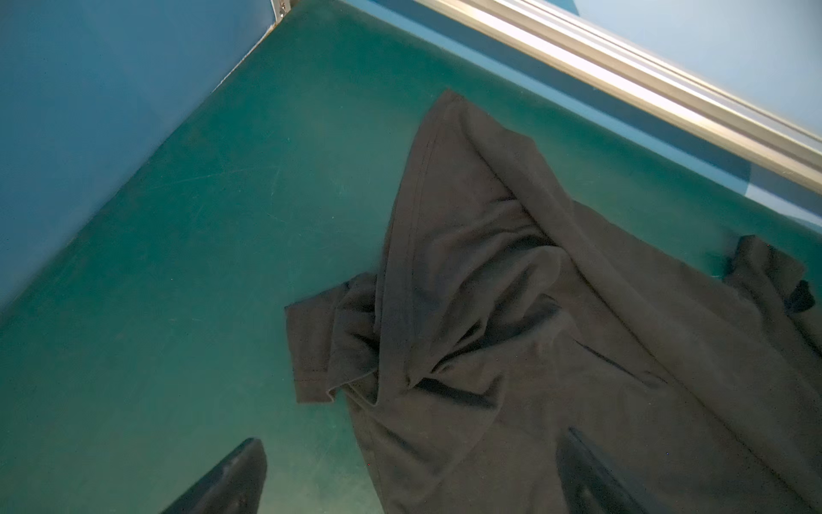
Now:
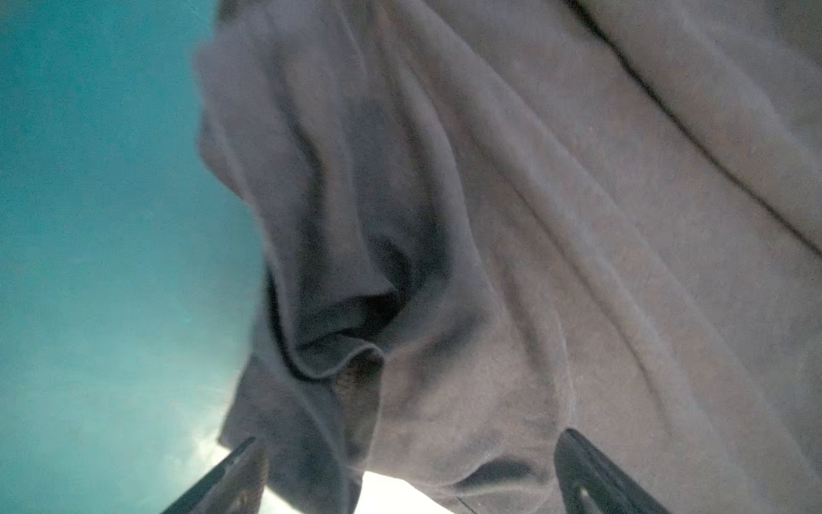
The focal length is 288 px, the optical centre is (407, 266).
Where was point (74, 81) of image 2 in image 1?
[305, 274]
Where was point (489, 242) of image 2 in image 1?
[519, 392]
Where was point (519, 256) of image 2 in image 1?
[539, 404]
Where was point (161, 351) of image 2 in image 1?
[311, 438]
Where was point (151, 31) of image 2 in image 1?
[346, 254]
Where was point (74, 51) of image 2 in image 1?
[309, 260]
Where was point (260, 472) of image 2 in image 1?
on the gripper
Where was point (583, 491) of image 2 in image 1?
on the gripper
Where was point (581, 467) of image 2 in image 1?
on the gripper
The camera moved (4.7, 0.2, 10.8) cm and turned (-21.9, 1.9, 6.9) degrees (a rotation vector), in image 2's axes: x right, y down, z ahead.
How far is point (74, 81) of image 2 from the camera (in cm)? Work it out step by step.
Match in image 1: (305, 274)
Lens distortion: small, but non-square pixels can throw off triangulation
Depth ≈ 13.0 cm
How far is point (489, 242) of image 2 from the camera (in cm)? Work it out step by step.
Match in image 1: (519, 392)
Lens distortion: small, but non-square pixels can throw off triangulation
Depth ≈ 15.3 cm
